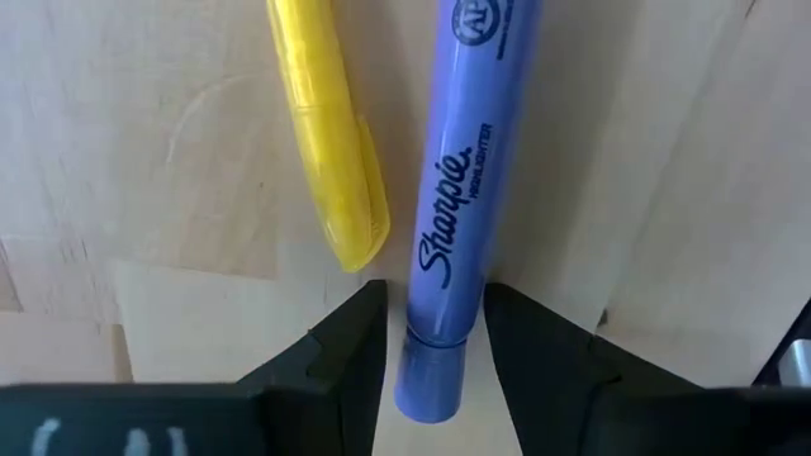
Numbering them 1 and 2 from the right in this photo, which gets number 1, the blue marker @ column 453, row 217 or the yellow marker @ column 327, row 127?
1. the yellow marker
2. the blue marker
2
If I poke the left side of the yellow marker @ column 327, row 127, as seen in the image, does it move closer to the blue marker @ column 453, row 217?
1. no
2. yes
2
